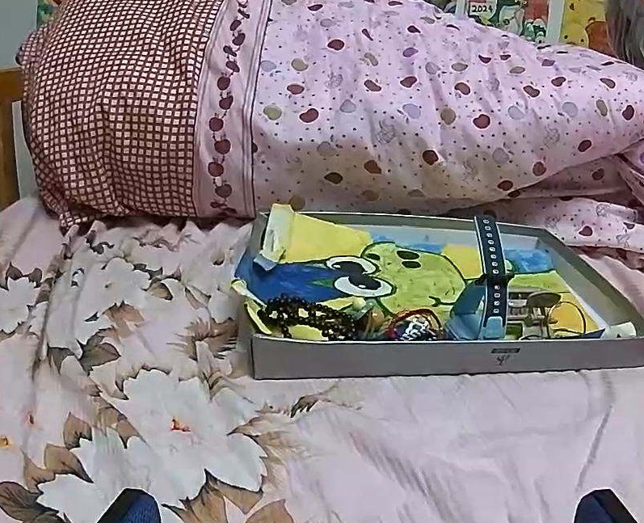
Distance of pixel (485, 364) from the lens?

34.3 cm

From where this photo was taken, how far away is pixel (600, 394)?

32.6 cm

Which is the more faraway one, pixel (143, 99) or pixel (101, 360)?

Pixel (143, 99)

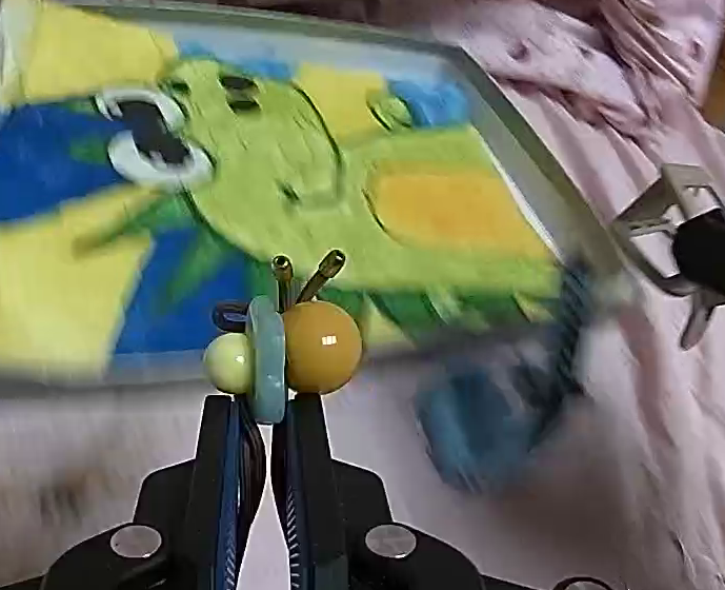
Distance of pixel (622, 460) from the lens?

30.6 cm

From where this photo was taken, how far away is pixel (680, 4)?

47.5 cm

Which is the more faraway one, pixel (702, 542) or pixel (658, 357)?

Pixel (658, 357)

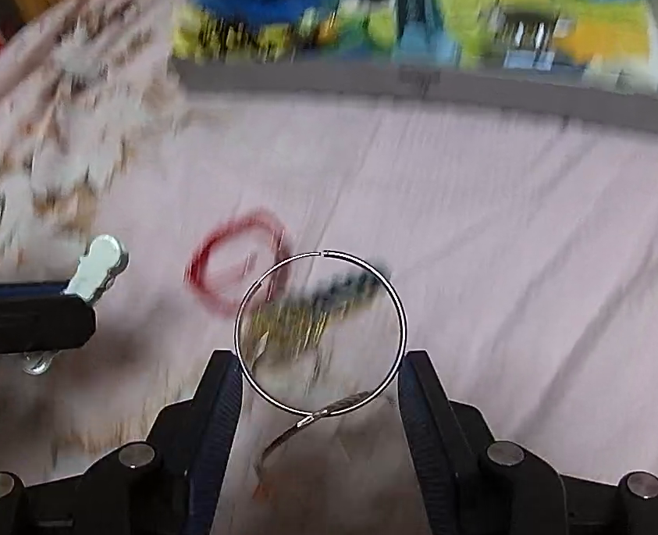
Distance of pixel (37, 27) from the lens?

43.2 cm

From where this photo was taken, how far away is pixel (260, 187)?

24.1 cm

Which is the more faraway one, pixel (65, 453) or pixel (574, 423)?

Pixel (65, 453)

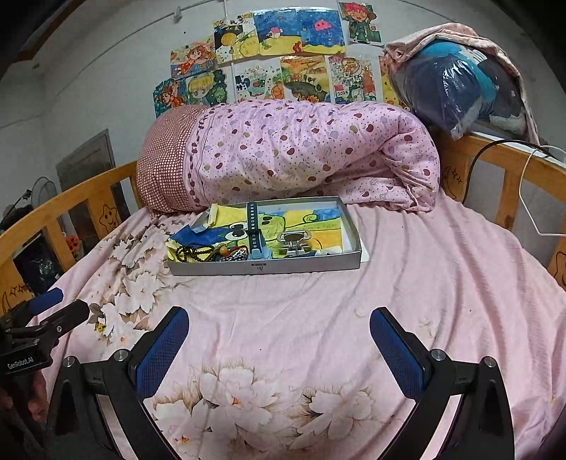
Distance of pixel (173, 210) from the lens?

64.7 cm

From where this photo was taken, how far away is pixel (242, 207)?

55.8 cm

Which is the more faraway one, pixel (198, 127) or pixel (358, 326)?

Pixel (198, 127)

